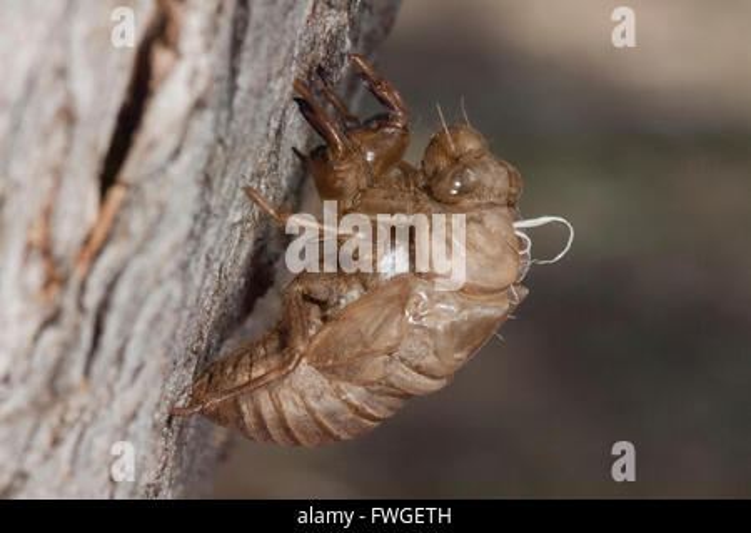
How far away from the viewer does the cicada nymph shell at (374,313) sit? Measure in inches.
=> 3.7
